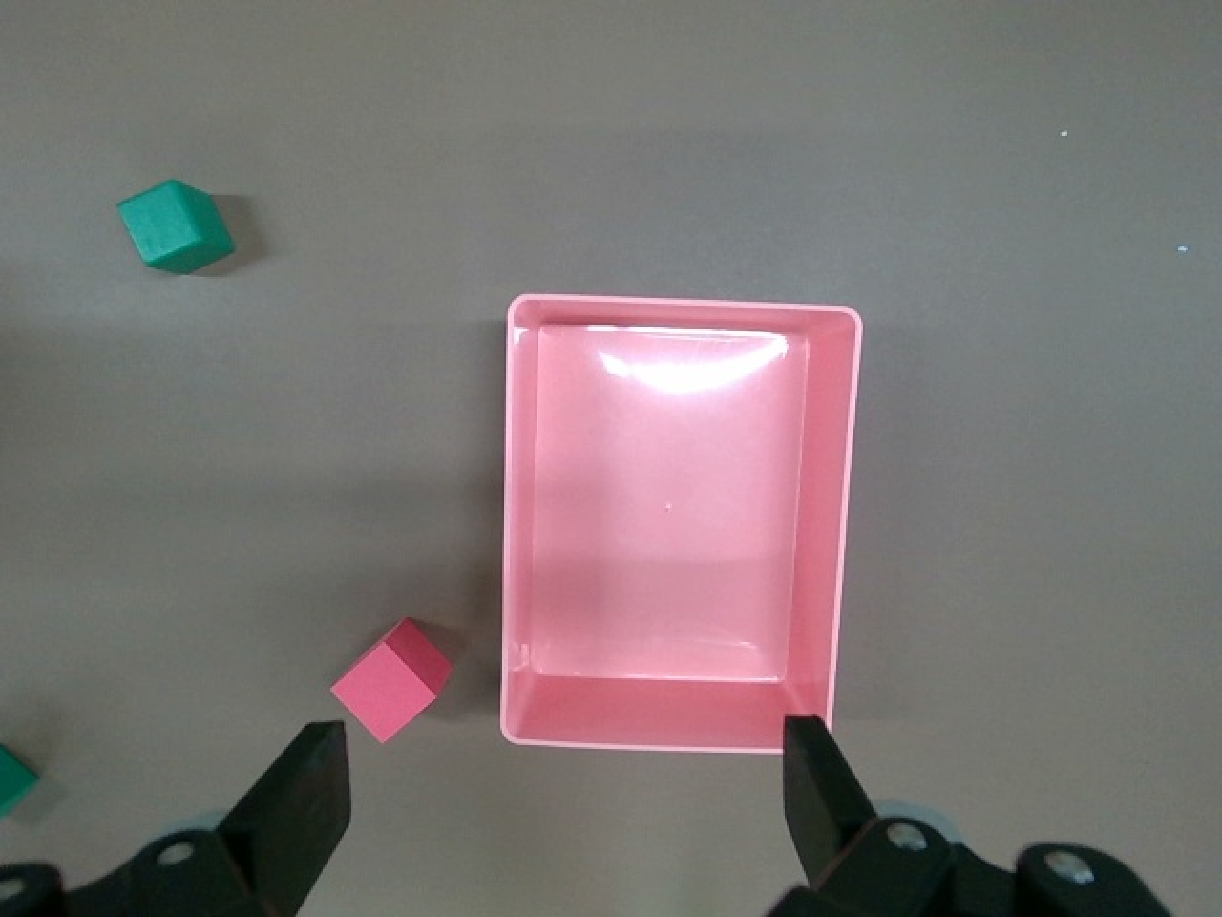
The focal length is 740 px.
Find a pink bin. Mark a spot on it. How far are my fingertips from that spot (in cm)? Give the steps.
Where the fingertips would meet: at (566, 730), depth ≈ 16.4 cm
Pink bin: at (682, 308), depth ≈ 51.2 cm
Ahead = object depth - fingertip depth = 51.2 - 16.4 = 34.8 cm
Right of the fingertips ≈ 5.7 cm
Down from the fingertips ≈ -16.6 cm
Distance = √(ahead² + right² + down²) = √(34.8² + 5.7² + (-16.6)²) = 39.0 cm
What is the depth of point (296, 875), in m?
0.126
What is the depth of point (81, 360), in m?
0.599
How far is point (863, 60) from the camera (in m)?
0.563
